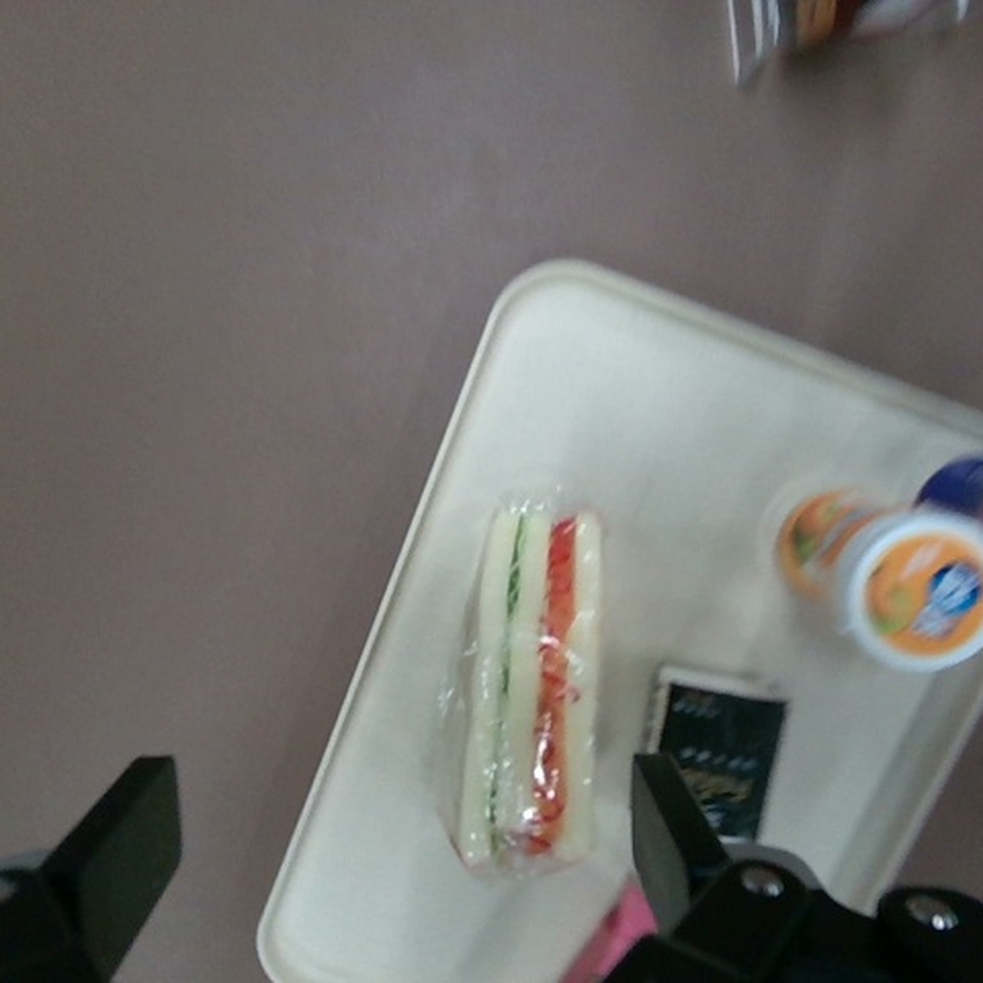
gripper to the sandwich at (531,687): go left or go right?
Right
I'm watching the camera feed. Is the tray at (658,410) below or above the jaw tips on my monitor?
Above
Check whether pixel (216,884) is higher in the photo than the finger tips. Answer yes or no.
No
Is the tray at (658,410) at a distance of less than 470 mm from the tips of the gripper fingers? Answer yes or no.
Yes
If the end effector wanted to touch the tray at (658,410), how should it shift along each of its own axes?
Right: 95 mm, up: 64 mm, forward: 201 mm
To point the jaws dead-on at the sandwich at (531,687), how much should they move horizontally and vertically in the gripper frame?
Right: 37 mm, down: 47 mm
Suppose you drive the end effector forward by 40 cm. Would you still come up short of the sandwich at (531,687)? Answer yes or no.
No
